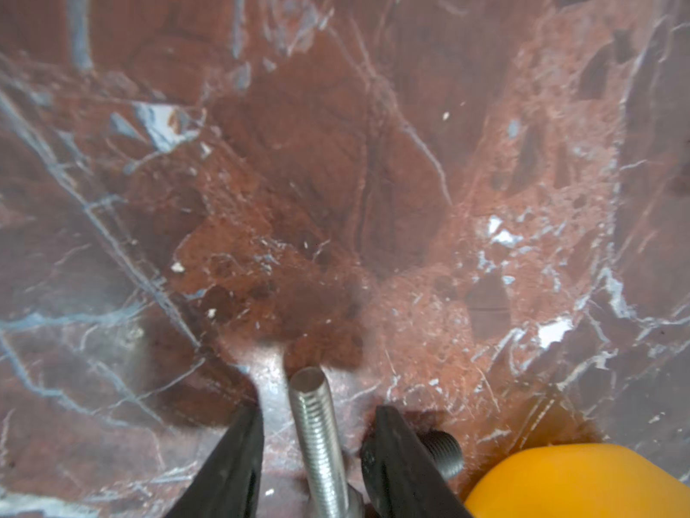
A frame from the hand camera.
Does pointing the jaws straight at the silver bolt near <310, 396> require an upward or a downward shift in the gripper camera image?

up

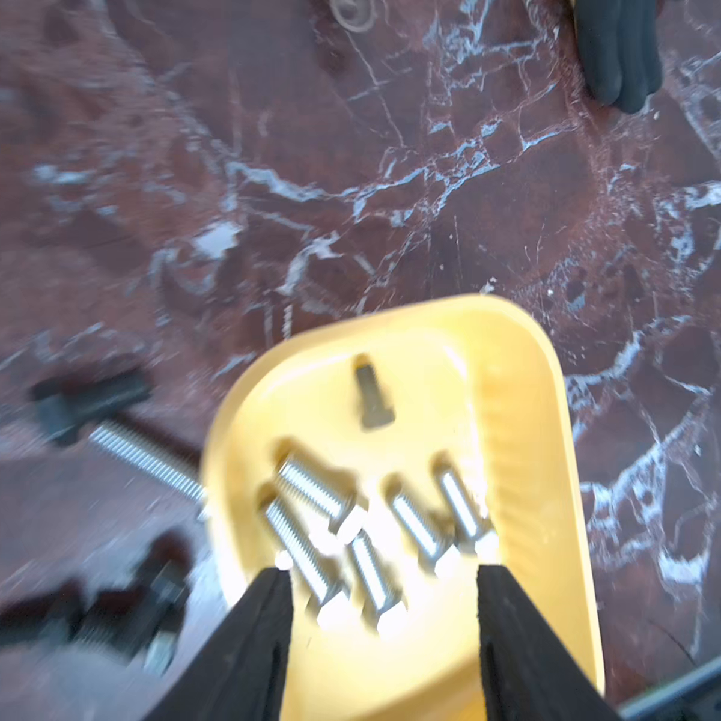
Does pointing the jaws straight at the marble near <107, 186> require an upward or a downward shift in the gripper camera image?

up

